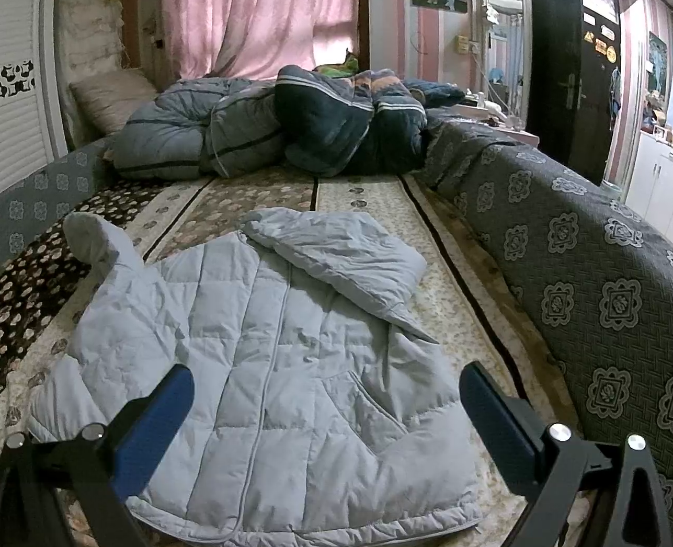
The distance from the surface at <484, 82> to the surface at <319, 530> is two thousand four hundred eighty millimetres.
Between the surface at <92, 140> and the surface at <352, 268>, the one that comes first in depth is the surface at <352, 268>.
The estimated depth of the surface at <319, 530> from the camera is two hundred twenty-seven millimetres.
